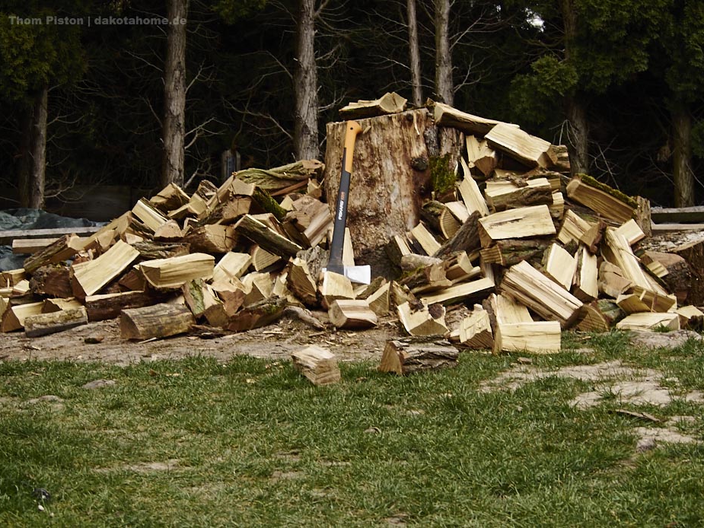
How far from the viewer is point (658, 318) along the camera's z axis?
6.80m

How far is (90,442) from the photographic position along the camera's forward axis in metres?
4.28

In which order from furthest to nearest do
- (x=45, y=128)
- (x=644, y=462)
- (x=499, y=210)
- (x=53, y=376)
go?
(x=45, y=128) → (x=499, y=210) → (x=53, y=376) → (x=644, y=462)

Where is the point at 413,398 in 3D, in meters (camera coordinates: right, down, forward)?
(0.35, 0.77, 4.89)

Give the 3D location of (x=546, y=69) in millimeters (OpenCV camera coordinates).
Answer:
(3315, -3322, 14524)

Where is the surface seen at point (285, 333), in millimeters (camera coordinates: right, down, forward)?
(-543, 571, 6974)

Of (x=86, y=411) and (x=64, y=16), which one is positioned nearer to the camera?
(x=86, y=411)

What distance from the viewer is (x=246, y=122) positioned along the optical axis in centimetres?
1736

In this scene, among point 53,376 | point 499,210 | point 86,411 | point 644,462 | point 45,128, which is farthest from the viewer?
point 45,128

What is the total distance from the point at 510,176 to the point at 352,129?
5.23 feet

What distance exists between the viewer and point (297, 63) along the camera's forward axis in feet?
49.3

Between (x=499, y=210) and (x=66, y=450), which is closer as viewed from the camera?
(x=66, y=450)

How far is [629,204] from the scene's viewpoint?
27.1 ft

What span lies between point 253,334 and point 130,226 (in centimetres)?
291

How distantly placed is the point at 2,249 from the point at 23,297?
4137 millimetres

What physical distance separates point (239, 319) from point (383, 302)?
124 centimetres

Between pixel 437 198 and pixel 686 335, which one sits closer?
pixel 686 335

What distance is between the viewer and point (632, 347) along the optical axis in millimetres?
6050

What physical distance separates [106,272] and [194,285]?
1.12 m

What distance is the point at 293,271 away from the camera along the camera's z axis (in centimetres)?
756

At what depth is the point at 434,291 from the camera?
734cm

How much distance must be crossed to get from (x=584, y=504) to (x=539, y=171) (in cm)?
535

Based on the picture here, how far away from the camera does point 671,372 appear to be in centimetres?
521
